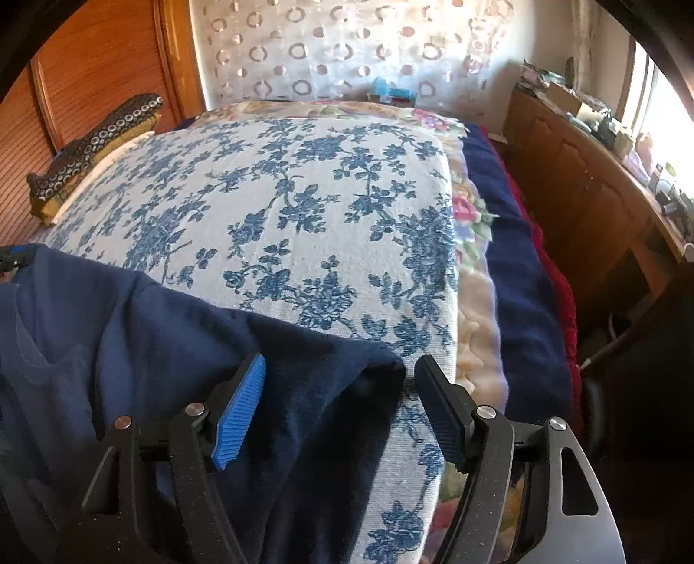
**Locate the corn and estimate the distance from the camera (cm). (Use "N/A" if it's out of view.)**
N/A

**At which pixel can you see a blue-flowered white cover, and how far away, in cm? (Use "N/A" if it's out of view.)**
(282, 226), 18.9 cm

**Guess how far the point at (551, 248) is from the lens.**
104.4 cm

